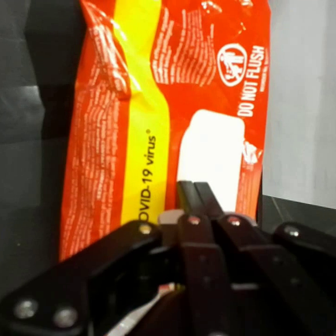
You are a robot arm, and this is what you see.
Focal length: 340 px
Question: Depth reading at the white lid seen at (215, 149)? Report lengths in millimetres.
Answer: 203 mm

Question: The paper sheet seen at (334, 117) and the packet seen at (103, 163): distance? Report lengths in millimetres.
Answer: 249 mm

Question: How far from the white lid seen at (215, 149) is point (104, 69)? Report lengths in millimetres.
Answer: 80 mm

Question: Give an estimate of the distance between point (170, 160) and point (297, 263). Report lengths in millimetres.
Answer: 91 mm

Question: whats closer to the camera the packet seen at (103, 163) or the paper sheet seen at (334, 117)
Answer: The packet

